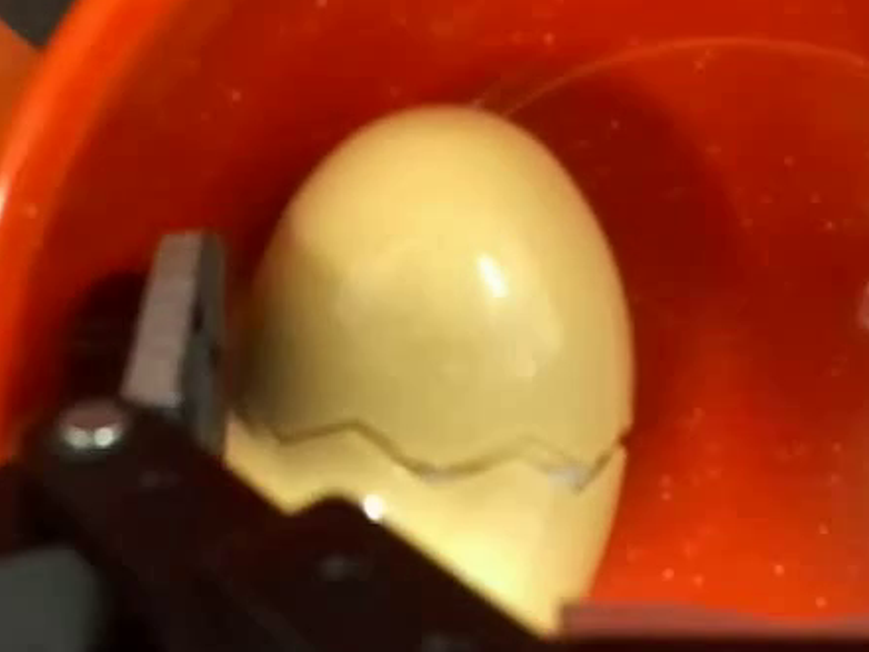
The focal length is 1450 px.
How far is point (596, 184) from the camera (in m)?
0.179
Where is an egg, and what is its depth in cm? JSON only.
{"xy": [436, 363], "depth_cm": 14.7}
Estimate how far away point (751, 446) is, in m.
0.178
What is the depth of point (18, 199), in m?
0.131
